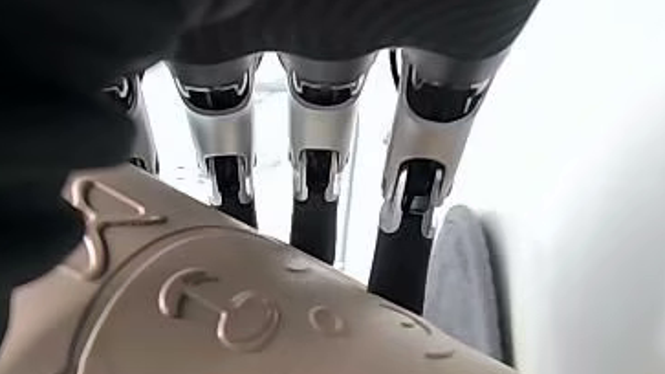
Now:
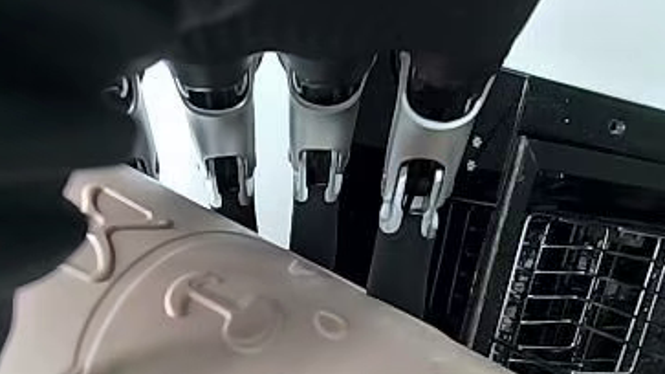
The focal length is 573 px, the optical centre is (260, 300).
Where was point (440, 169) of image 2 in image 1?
on the gripper
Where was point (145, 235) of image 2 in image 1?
moved
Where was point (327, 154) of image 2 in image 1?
on the gripper
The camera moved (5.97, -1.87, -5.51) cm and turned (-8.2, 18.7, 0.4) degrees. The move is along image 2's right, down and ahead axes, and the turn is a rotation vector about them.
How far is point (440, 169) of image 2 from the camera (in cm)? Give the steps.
In image 1: it moves with the camera, so can't triangulate
Depth: about 13.2 cm
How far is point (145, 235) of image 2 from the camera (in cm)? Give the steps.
In image 1: it moved, so can't triangulate
Depth: about 9.8 cm
